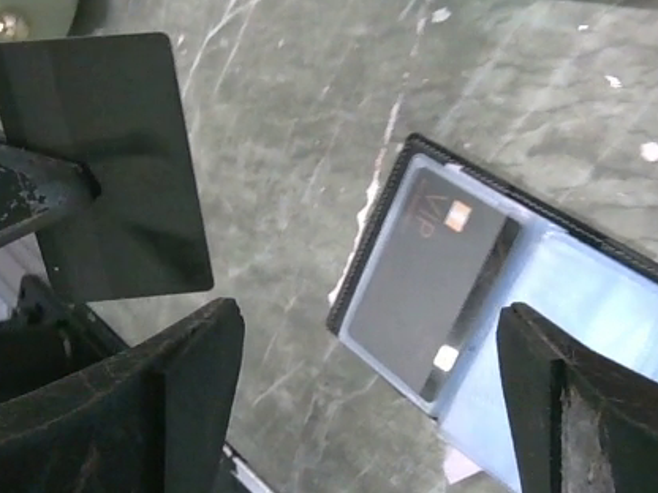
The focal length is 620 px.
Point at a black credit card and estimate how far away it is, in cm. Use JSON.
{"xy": [103, 163], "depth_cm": 19.2}
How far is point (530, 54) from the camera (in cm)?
24.4
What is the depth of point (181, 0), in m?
0.402
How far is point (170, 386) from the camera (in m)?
0.104
